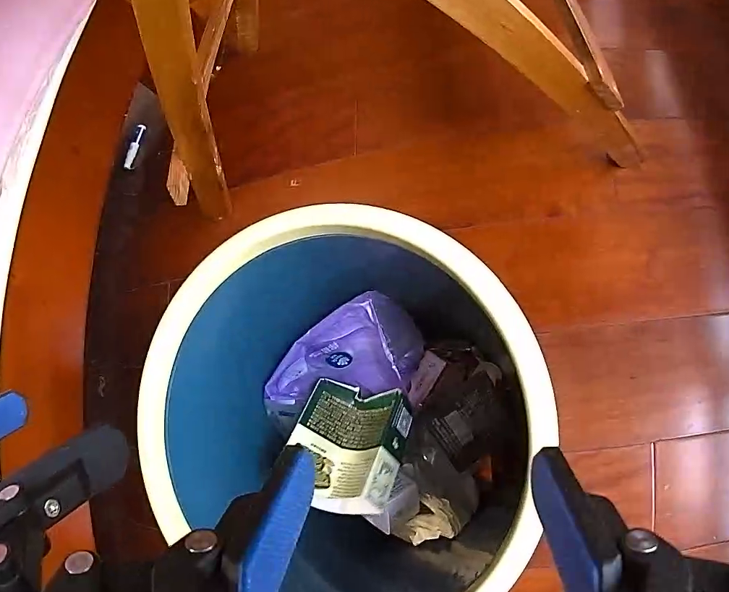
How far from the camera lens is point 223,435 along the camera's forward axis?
30.2 cm

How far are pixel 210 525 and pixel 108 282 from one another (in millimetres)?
559

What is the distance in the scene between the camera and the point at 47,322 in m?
0.397

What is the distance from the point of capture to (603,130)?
36.7cm

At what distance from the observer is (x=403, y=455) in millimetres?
322

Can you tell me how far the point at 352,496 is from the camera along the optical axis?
26.6 cm

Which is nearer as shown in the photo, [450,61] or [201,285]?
[201,285]

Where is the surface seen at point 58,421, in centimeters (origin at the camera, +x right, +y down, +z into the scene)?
(-34.2, 12.6, 39.2)

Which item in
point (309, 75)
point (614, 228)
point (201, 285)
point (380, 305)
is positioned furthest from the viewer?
point (309, 75)

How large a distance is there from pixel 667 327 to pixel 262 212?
0.504m

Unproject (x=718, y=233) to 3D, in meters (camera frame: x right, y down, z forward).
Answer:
(0.386, -0.079, 0.377)

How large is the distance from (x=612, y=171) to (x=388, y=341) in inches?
13.02

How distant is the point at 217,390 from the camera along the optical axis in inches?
11.82

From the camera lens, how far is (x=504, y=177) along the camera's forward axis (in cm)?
47.4

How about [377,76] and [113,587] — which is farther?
[377,76]

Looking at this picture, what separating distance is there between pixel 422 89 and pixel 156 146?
46.4 centimetres

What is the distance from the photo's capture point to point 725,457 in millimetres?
326

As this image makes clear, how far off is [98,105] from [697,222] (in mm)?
727

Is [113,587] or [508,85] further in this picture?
[508,85]

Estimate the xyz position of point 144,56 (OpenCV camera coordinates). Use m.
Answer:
(-0.331, -0.351, 0.526)

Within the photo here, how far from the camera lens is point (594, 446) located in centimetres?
38.4

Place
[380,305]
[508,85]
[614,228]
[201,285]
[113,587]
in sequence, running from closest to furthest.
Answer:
[113,587] < [201,285] < [380,305] < [614,228] < [508,85]

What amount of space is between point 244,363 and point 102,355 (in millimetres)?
471
